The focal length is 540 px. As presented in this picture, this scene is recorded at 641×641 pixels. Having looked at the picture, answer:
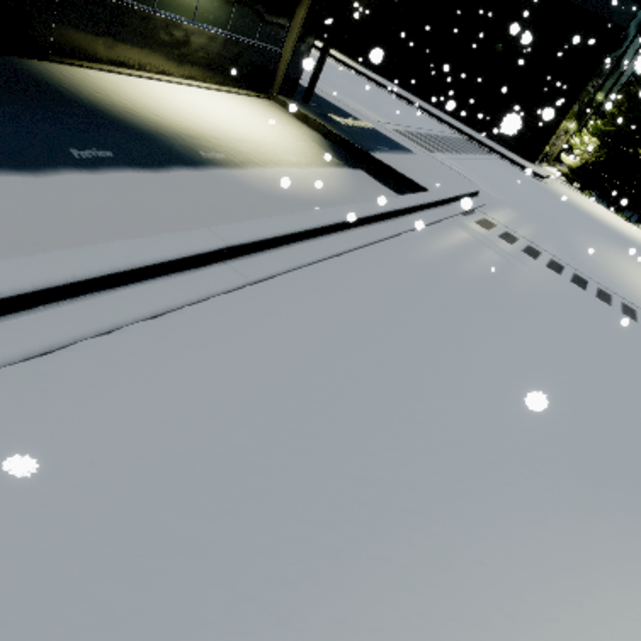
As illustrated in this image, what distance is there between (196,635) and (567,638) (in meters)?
2.76

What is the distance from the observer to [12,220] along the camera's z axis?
5.54 m

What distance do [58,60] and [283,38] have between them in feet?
22.7

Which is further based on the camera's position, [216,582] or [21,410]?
[21,410]

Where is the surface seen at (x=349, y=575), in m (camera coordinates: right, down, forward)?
(0.19, 1.66, 3.33)

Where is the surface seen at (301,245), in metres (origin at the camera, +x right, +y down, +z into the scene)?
(-0.27, -0.96, 7.65)

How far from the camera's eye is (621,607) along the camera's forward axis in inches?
167

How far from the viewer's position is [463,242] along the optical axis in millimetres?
12376

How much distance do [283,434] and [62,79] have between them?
7.52 meters

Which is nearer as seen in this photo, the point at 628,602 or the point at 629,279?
the point at 628,602

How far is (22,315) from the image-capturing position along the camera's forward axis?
3958 millimetres

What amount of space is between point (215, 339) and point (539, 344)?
6.00 meters

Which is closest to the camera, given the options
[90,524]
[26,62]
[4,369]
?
[90,524]

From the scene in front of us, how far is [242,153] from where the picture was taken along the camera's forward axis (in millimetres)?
10287

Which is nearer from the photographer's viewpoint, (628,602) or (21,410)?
(21,410)

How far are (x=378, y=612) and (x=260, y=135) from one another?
10.4m

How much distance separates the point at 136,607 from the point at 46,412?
146 centimetres

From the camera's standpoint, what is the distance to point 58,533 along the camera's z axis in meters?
2.73

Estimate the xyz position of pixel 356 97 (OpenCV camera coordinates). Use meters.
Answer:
(1.48, -9.33, 25.42)

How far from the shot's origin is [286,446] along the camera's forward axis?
13.6ft

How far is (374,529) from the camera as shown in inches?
149

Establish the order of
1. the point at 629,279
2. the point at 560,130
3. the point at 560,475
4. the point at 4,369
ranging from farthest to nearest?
the point at 560,130 > the point at 629,279 > the point at 560,475 > the point at 4,369

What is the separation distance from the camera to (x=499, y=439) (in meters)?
5.72
